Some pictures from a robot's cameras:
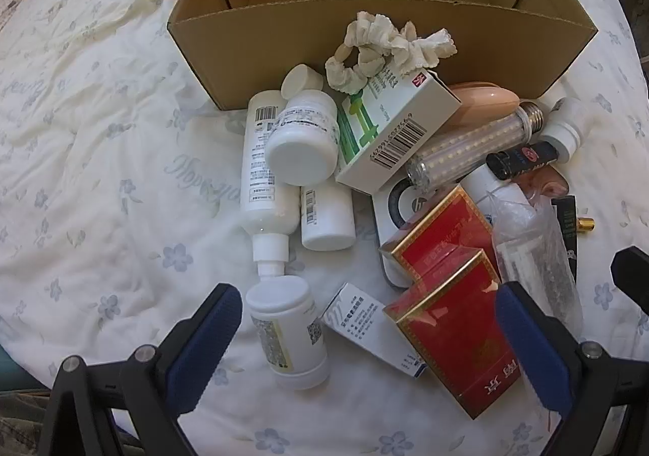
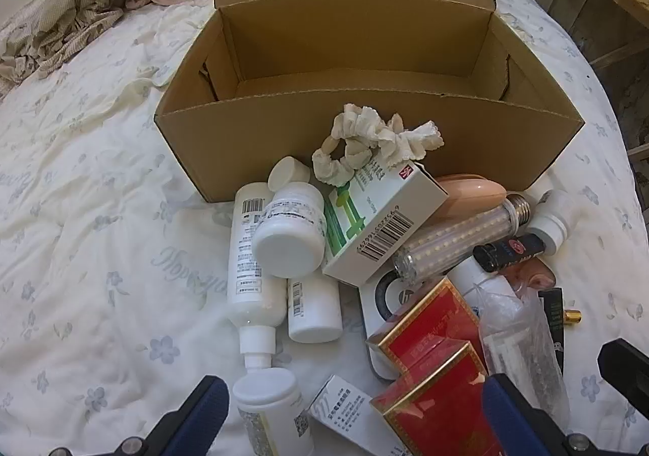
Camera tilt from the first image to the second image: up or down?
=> up
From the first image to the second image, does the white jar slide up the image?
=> no
